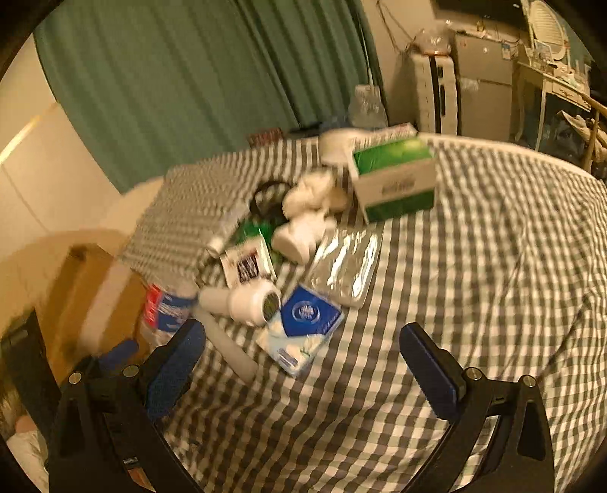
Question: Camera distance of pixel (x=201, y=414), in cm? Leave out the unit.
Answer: 18.7

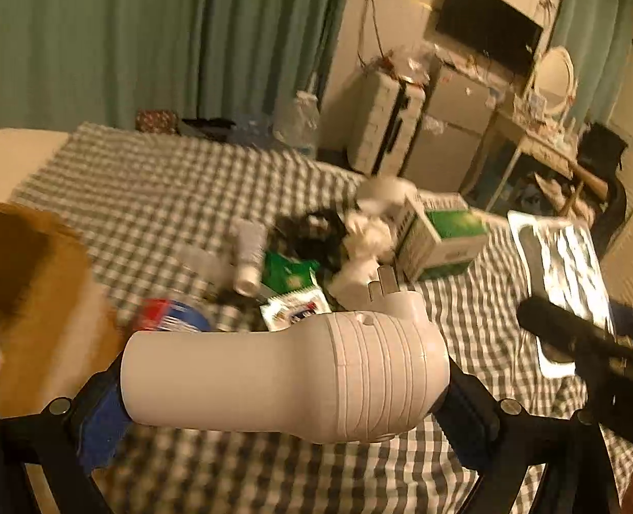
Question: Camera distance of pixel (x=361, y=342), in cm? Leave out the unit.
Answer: 8.1

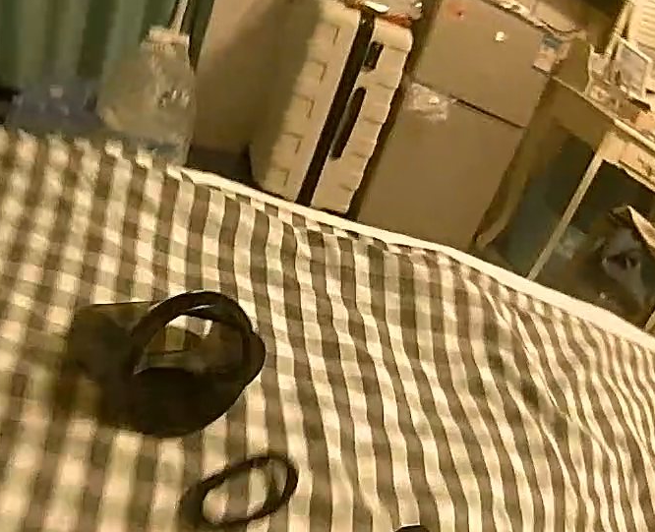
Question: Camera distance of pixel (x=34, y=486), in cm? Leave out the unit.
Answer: 18.5

